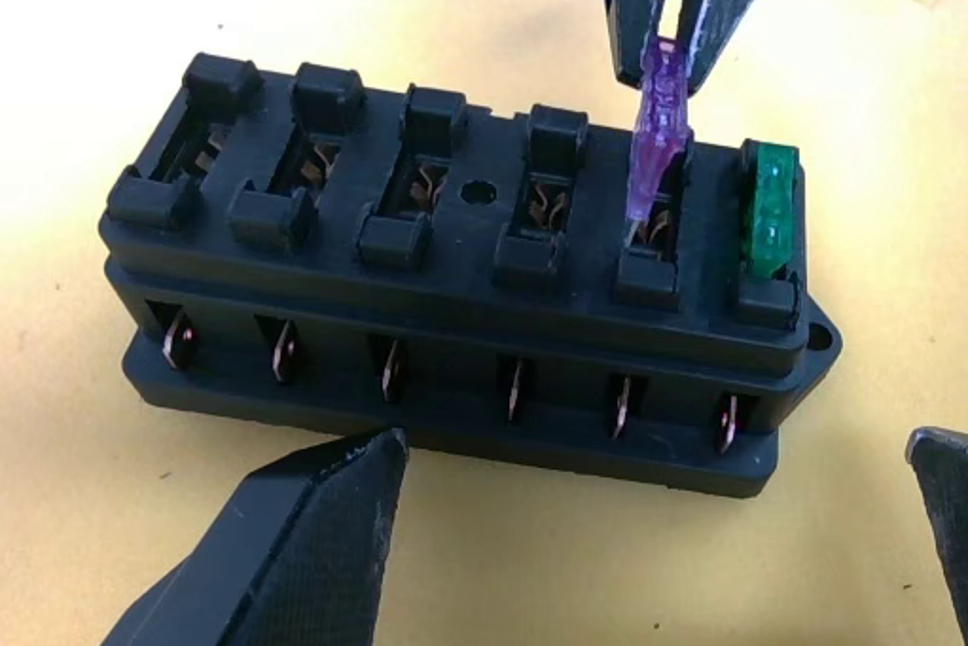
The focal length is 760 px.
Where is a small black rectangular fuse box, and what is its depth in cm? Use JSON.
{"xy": [345, 258], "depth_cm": 9.4}
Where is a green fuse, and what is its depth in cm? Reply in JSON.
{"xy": [770, 215], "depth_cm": 9.6}
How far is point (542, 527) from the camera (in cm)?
10.9
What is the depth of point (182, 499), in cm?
10.4
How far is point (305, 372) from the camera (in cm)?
10.8
